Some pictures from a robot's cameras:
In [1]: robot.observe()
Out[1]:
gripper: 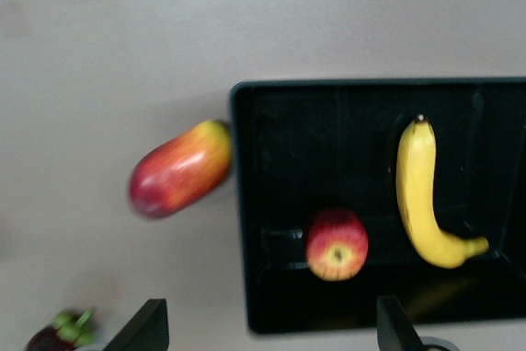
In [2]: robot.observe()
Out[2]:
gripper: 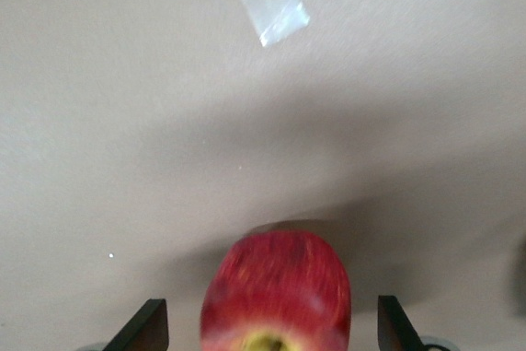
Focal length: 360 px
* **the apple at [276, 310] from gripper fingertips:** 3.5 centimeters.
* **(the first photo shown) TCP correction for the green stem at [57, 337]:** Left 26.1 centimeters; down 14.6 centimeters.
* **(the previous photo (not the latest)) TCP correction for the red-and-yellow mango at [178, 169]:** Left 9.9 centimeters; up 4.8 centimeters.
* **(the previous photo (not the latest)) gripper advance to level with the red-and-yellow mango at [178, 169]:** 16.9 centimeters.
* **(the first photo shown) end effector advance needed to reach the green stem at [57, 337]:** 22.3 centimeters.
